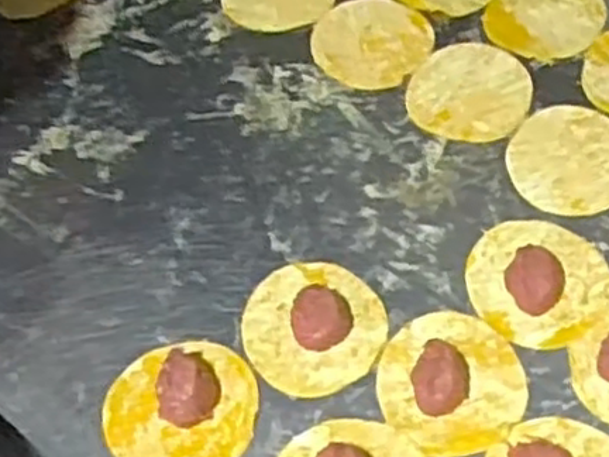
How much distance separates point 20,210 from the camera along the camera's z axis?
0.618 meters

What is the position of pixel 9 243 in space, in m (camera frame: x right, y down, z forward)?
(-0.183, 0.009, 0.607)

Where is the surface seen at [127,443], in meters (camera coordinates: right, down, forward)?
(-0.097, 0.118, 0.528)

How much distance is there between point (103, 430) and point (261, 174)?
0.610 feet

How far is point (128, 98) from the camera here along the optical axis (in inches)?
26.13

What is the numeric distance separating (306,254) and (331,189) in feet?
0.156

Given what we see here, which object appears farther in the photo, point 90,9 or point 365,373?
point 90,9

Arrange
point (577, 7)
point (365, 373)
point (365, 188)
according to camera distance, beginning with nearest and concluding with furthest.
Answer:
1. point (365, 373)
2. point (365, 188)
3. point (577, 7)

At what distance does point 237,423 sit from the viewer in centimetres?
52.7

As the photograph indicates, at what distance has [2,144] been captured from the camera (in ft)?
2.130

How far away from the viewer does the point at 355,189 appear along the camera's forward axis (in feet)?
1.967

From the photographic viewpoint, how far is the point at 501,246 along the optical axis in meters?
0.569

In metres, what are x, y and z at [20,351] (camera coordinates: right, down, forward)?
(-0.163, 0.071, 0.561)

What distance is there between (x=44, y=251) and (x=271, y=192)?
14.4cm

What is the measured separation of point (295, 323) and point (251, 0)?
27.4 cm

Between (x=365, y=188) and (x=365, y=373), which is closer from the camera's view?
(x=365, y=373)

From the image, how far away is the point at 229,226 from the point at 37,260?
119 millimetres

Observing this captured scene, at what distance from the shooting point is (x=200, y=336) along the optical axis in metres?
0.558

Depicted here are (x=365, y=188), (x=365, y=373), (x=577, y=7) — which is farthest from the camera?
(x=577, y=7)

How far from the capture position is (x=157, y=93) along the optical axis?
66.0 centimetres

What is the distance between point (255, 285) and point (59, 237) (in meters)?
0.129

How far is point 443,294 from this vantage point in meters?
0.558

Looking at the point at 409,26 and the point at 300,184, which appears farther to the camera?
the point at 409,26
